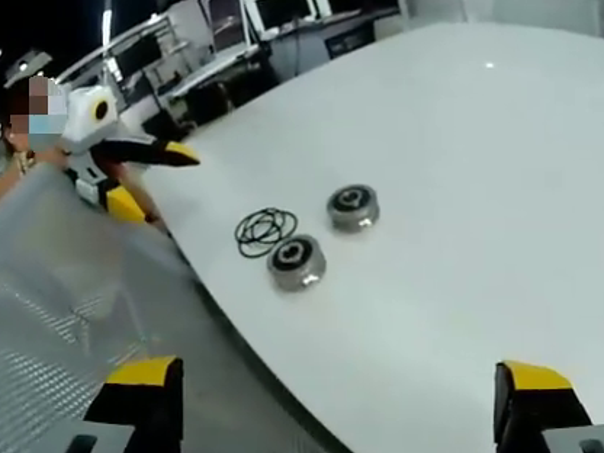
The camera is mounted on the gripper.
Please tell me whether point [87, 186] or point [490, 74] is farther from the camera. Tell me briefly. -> Of point [87, 186] and point [490, 74], the camera is farther from point [490, 74].
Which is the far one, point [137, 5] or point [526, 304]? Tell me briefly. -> Of the two, point [137, 5] and point [526, 304], the farther is point [137, 5].
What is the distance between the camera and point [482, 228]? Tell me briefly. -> Point [482, 228] has a depth from the camera of 19.8 cm.
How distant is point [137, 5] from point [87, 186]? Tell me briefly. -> A string stretched from point [87, 186] to point [137, 5] would measure 498.9 cm.
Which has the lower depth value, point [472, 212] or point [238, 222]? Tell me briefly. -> Of point [472, 212] and point [238, 222], the lower depth value goes to point [472, 212].
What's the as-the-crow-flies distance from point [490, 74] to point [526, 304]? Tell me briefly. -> Measured in 3D, the distance from point [490, 74] to point [526, 304] is 44.0 cm.
